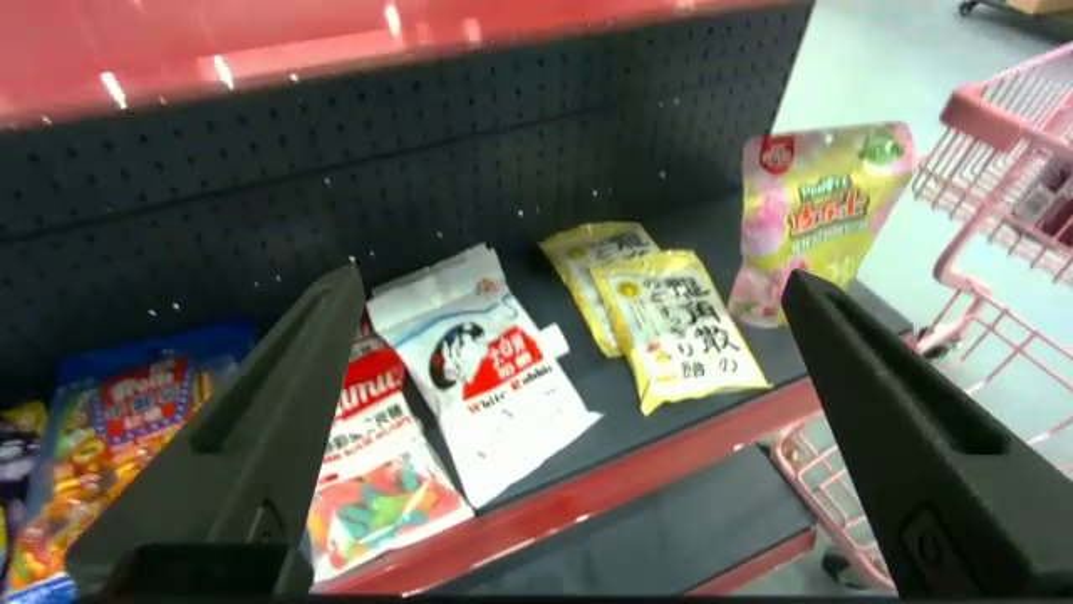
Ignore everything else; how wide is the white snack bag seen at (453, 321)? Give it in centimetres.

12.3cm

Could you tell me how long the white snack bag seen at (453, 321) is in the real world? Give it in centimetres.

21.3cm

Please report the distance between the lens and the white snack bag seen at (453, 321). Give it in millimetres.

531mm

